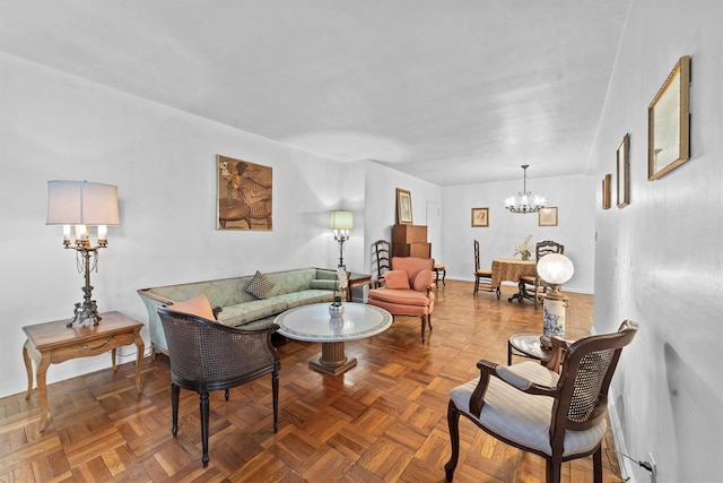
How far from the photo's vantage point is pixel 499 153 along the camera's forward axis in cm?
474

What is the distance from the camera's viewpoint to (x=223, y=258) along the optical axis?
11.9ft

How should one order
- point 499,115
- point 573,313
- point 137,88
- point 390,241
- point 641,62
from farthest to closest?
point 390,241
point 573,313
point 499,115
point 137,88
point 641,62

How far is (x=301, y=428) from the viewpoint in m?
1.94

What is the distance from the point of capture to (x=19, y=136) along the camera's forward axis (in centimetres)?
231

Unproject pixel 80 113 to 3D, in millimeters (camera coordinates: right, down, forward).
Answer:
(-2418, -1100, 2578)

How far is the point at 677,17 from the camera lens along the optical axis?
104cm

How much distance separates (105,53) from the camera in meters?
2.21

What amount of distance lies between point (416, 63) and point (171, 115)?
2564mm

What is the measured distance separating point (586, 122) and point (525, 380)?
3.50 meters

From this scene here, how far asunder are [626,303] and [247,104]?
3474 millimetres

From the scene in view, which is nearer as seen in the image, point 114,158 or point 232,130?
point 114,158

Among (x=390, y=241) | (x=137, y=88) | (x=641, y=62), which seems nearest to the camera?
(x=641, y=62)

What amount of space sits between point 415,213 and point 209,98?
485 centimetres

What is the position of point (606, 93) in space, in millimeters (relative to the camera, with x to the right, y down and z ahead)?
(2225, -1346, 2723)

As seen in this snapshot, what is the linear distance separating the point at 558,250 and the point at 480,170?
2.05m

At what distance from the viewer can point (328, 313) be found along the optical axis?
2902 millimetres

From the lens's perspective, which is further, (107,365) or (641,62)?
(107,365)

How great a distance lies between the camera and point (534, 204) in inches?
225

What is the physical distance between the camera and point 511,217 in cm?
707

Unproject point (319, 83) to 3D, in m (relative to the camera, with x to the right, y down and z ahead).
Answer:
(-0.37, -1.37, 2.59)

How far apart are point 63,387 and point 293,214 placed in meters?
2.97

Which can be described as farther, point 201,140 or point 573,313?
point 573,313
